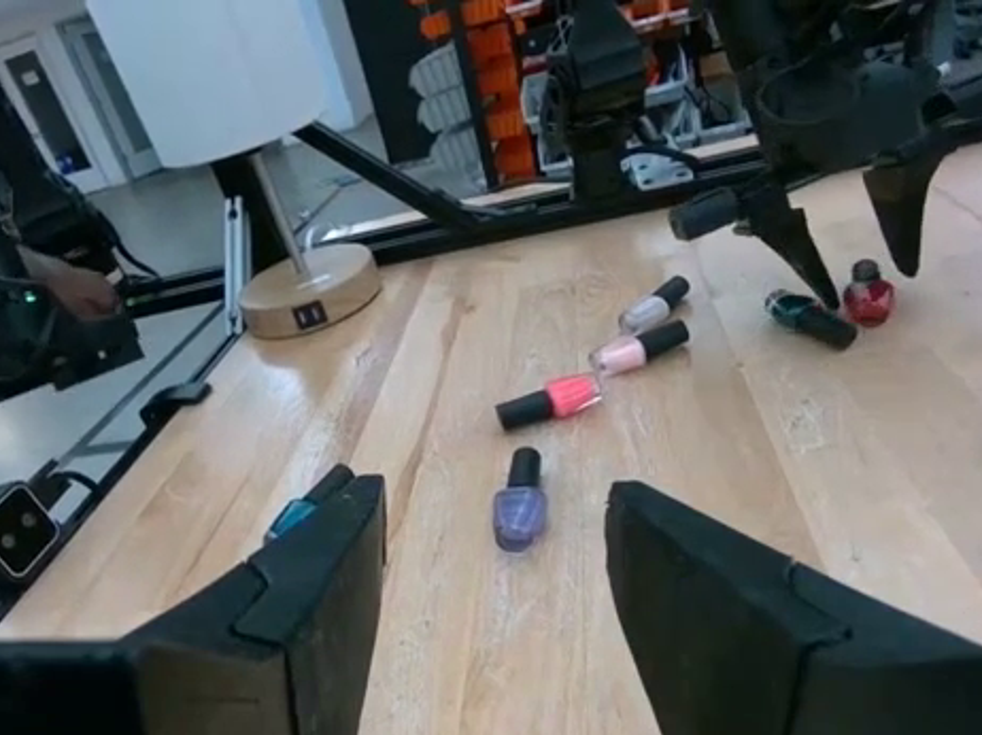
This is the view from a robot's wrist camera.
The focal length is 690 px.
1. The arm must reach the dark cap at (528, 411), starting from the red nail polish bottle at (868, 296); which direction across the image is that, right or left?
left
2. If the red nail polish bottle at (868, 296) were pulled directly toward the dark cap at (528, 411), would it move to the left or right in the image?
left
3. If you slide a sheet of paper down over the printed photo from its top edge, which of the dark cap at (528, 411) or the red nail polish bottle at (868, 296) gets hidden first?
the red nail polish bottle
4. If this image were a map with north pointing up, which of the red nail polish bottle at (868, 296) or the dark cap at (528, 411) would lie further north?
the red nail polish bottle
